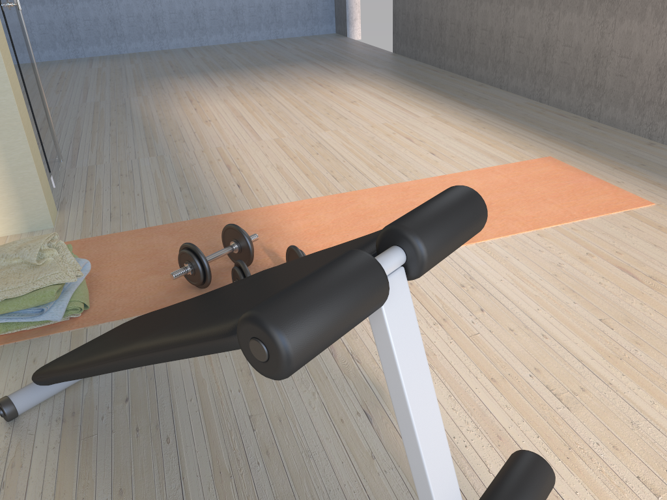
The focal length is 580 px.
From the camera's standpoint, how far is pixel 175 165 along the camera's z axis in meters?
3.31

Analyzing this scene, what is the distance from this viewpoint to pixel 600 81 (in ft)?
11.7

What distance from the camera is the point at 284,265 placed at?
1069mm

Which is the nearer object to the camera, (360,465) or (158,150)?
(360,465)

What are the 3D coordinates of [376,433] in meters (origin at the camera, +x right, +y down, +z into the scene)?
(0.11, 0.46, 1.43)

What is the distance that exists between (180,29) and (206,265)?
20.2 ft

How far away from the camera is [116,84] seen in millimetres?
5451

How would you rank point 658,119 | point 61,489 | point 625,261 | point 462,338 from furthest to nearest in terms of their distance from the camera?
1. point 658,119
2. point 625,261
3. point 462,338
4. point 61,489

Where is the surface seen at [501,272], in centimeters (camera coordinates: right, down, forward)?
(61, 8, 209)

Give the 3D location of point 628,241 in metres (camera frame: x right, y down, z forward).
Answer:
(1.15, -0.03, 2.25)

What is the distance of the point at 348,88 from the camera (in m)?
4.84

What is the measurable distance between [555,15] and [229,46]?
4538 millimetres

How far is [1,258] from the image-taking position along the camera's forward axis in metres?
1.97

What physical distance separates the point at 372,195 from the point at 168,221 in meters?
0.96

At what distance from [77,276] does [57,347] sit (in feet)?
0.86

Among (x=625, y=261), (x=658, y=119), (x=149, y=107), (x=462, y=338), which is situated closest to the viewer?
(x=462, y=338)

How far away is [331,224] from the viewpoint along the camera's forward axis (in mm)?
2510

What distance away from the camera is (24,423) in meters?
1.52

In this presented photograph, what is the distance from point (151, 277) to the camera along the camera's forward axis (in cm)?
217

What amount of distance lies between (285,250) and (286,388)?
820mm

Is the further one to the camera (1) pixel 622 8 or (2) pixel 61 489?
(1) pixel 622 8

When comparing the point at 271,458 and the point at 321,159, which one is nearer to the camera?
the point at 271,458

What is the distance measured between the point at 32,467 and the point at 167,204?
1595 millimetres
